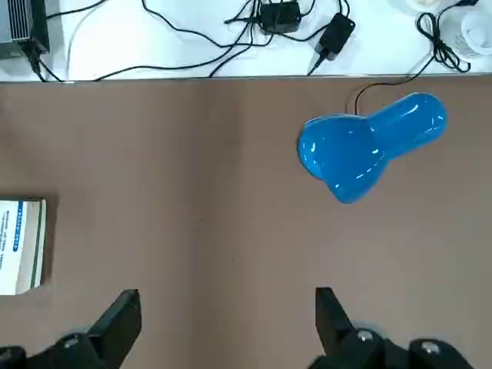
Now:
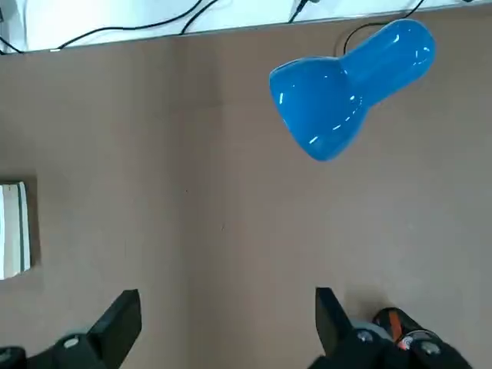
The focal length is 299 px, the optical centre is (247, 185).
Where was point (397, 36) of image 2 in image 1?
[416, 106]
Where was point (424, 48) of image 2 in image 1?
[438, 116]
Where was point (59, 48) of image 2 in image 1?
[97, 80]
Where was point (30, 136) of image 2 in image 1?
[58, 157]
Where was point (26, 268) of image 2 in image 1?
[36, 285]
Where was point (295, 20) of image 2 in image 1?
[312, 74]
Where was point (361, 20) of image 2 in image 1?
[371, 79]
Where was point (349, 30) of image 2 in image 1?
[360, 87]
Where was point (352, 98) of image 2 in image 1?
[375, 151]
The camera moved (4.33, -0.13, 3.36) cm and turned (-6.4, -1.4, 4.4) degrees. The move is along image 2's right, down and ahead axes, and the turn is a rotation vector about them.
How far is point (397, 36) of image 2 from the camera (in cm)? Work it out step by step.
Match in image 1: (416, 106)
Lens distortion: small
Without the rotation = (416, 106) rotated by (6.4, 1.4, -4.4) degrees = (425, 54)
Parallax in x = 425 − 397 = 28 px
Pixels from centre = 425 − 247 = 178 px
Depth = (focal length × move right − pixels from centre × move ahead) / parallax = (299 × 4.33 − 178 × 3.36) / 28 = (1294.67 − 598.08) / 28 = 696.59 / 28 = 24.9 cm
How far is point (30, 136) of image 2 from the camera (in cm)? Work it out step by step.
Match in image 1: (58, 157)
Lens distortion: small
Without the rotation = (58, 157) rotated by (6.4, 1.4, -4.4) degrees = (63, 138)
Parallax in x = 63 − 30 = 33 px
Pixels from centre = 63 − 247 = -184 px
Depth = (focal length × move right − pixels from centre × move ahead) / parallax = (299 × 4.33 − (-184) × 3.36) / 33 = (1294.67 − (-618.24)) / 33 = 1912.91 / 33 = 58.0 cm
